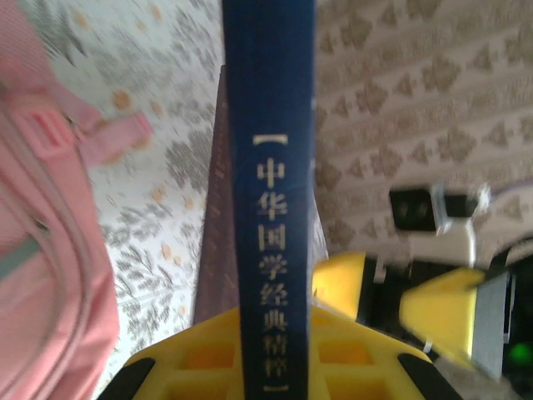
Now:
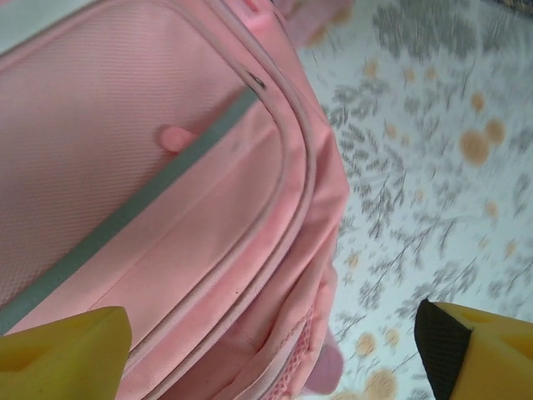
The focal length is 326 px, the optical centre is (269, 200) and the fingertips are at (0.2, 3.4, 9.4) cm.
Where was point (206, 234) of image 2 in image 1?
out of view
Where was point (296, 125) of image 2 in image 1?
[75, 269]
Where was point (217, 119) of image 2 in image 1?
out of view
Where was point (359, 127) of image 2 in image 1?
[138, 247]
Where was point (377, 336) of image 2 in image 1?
out of view
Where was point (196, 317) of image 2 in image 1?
out of view
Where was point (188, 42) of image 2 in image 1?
out of view
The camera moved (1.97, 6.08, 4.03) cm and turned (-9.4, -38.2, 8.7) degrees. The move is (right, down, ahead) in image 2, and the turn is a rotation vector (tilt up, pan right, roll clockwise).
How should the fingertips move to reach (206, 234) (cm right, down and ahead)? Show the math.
Match in image 1: out of view, so can't triangulate
Depth ~ 17.8 cm
Right of the camera = (x - centre x) * depth / focal length = (206 - 269) * 17.8 / 326 = -3.4 cm
Down from the camera = (y - centre y) * depth / focal length = (234 - 200) * 17.8 / 326 = 1.9 cm
From the fingertips = (right, down, depth) - fingertips = (-3.4, 1.9, 17.8) - (0.2, 3.4, 9.4) = (-3.6, -1.5, 8.4) cm
Would closing now pinch that exact spot? no
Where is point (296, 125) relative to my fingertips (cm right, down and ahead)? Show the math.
Match in image 1: (75, 269)
Lens distortion: small
Without the rotation = (75, 269) rotated by (9.4, 38.2, -8.7) degrees = (319, 216)
Shift in y = 216 - 125 = 91 px
Pixels from centre = 216 - 200 = 16 px
Depth = (focal length * move down - pixels from centre * move ahead) / shift = (326 * 6.08 - 16 * 4.03) / 91 = (1982.08 - 64.48) / 91 = 1917.6 / 91 = 21.1 cm
Right of the camera = (x - centre x) * depth / focal length = (296 - 269) * 21.1 / 326 = 1.7 cm
Down from the camera = (y - centre y) * depth / focal length = (125 - 200) * 21.1 / 326 = -4.9 cm
From the fingertips = (right, down, depth) - fingertips = (1.7, -4.9, 21.1) - (0.2, 3.4, 9.4) = (1.5, -8.3, 11.7) cm
Would closing now pinch that exact spot? no
